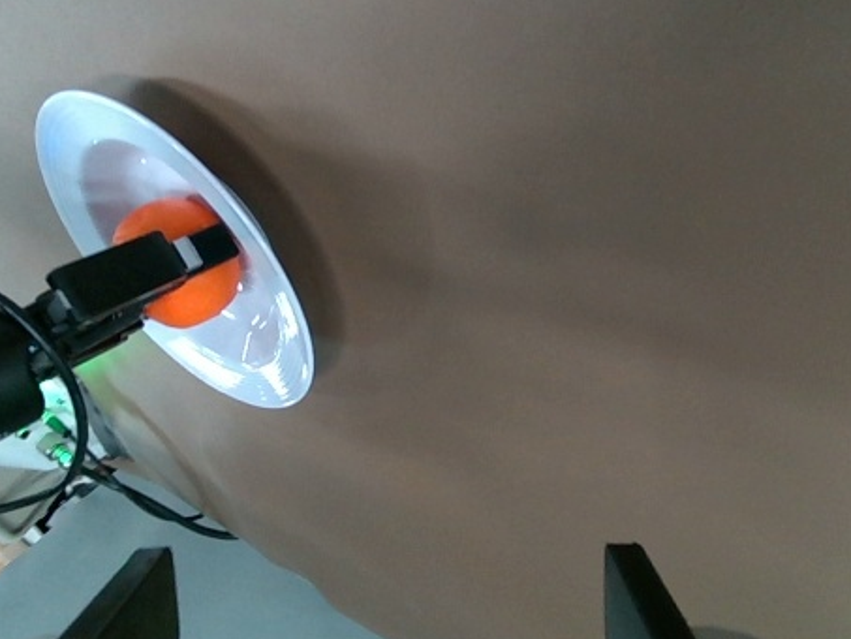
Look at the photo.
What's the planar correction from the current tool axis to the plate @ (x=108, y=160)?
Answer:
left 17.7 centimeters, up 10.4 centimeters
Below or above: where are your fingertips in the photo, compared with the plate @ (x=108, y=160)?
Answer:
below
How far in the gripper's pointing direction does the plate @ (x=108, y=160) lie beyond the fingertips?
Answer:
about 26.7 centimeters
